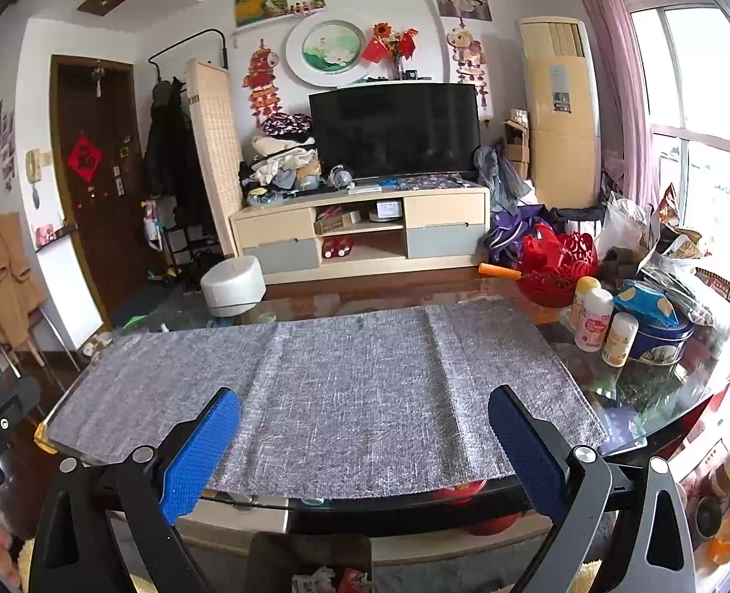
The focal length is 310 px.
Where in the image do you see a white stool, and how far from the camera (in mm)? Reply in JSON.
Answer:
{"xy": [234, 284], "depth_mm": 1386}

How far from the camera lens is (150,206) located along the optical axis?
73.86 inches

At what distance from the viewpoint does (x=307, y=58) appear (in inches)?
64.87

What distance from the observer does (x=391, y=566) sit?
0.458 m

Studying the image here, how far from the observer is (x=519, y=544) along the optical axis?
443 mm

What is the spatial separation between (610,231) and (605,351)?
36.7 cm

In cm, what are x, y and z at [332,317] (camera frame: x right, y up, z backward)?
(-6.8, -4.4, -64.5)

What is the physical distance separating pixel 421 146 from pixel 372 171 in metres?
0.365

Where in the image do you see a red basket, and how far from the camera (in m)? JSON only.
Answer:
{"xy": [558, 266], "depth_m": 0.541}

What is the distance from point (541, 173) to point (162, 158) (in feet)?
8.359

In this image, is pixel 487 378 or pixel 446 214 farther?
pixel 446 214

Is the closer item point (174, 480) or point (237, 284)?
point (174, 480)

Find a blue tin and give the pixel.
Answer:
(661, 334)

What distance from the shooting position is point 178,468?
63 mm

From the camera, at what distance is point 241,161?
1.852 m

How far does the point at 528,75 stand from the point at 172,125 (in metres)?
2.446

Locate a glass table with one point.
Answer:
(628, 392)

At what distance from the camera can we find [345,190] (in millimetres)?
1757

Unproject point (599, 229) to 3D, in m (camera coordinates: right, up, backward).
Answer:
(1.342, 0.395, -1.365)

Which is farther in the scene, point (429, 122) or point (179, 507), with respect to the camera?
point (429, 122)

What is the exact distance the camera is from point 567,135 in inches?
54.94
